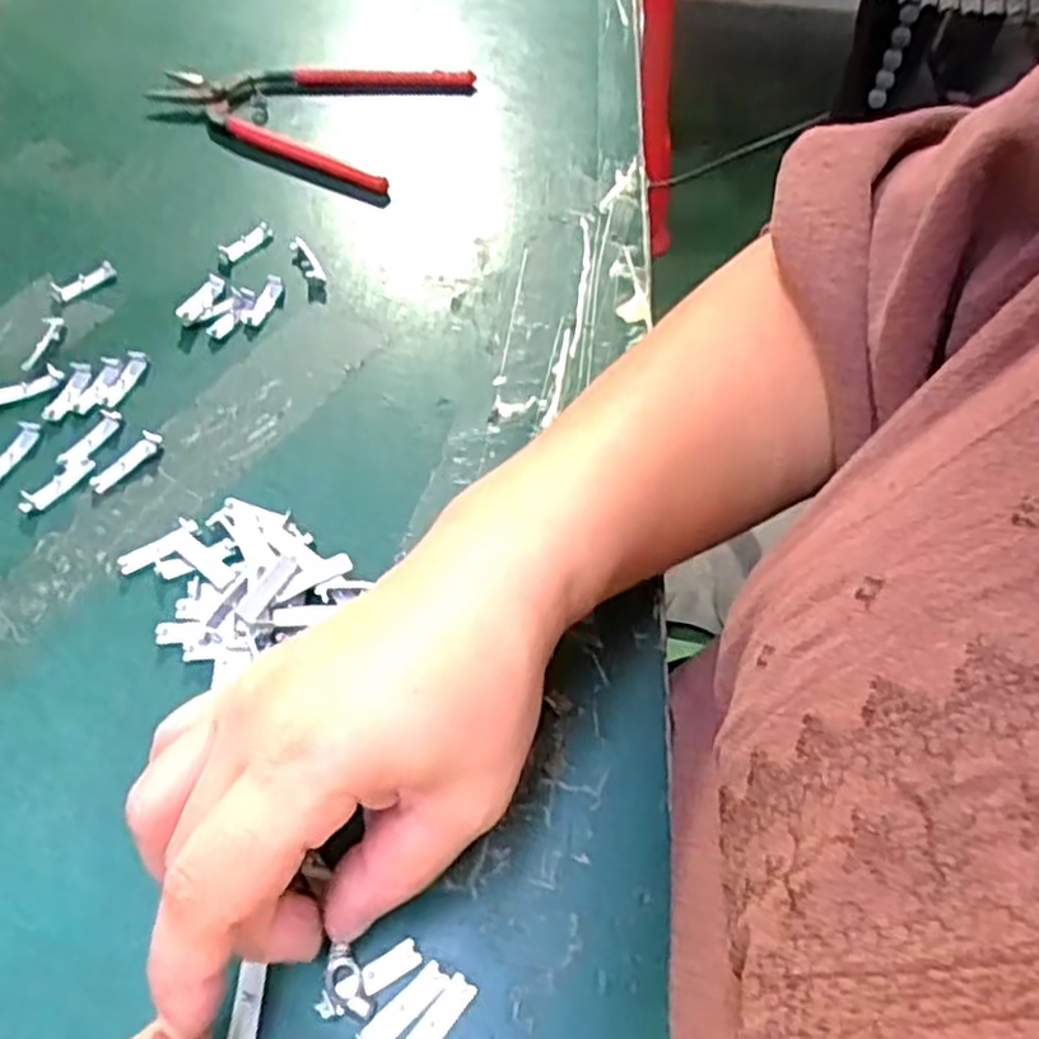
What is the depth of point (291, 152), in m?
0.46
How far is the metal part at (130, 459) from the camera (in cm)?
33.1
